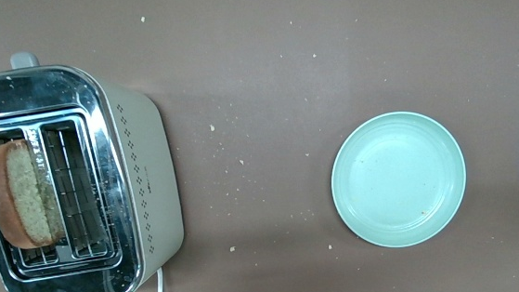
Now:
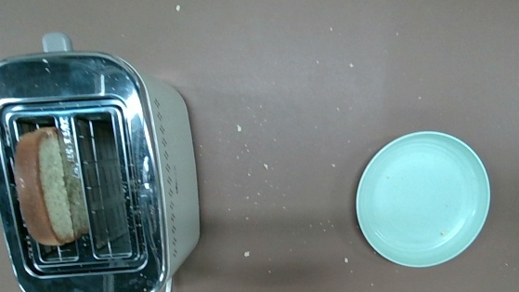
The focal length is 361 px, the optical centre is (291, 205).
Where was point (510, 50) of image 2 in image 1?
[471, 24]
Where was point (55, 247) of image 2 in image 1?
[39, 253]
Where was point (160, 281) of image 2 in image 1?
[137, 276]
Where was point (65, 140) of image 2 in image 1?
[35, 150]
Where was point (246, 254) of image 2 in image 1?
[232, 249]
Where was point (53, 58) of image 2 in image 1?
[16, 74]
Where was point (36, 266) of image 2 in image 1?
[21, 271]
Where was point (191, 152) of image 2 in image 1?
[167, 154]
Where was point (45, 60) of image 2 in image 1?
[9, 77]
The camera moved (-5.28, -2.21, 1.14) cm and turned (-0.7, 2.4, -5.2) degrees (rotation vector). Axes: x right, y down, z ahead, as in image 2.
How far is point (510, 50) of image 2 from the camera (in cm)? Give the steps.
Same point in image 1: (471, 24)
Lens distortion: small
Corrected for the turn = (471, 24) rotated by (0.7, -2.4, 5.2) degrees = (469, 38)
Disparity in x = 469 - 510 = -41 px
Pixels from centre = 469 - 291 = 178 px
Depth = (focal length * move right - pixels from centre * move ahead) / disparity = (361 * (-5.28) - 178 * 1.14) / (-41) = (-1906.08 - 202.92) / (-41) = -2109 / (-41) = 51.4 cm
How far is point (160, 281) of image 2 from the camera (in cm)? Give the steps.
Same point in image 1: (137, 276)
Lens distortion: small
Corrected for the turn = (137, 276) rotated by (0.7, -2.4, 5.2) degrees = (113, 258)
Disparity in x = 113 - 160 = -47 px
Pixels from centre = 113 - 291 = -178 px
Depth = (focal length * move right - pixels from centre * move ahead) / disparity = (361 * (-5.28) - (-178) * 1.14) / (-47) = (-1906.08 - (-202.92)) / (-47) = -1703.16 / (-47) = 36.2 cm
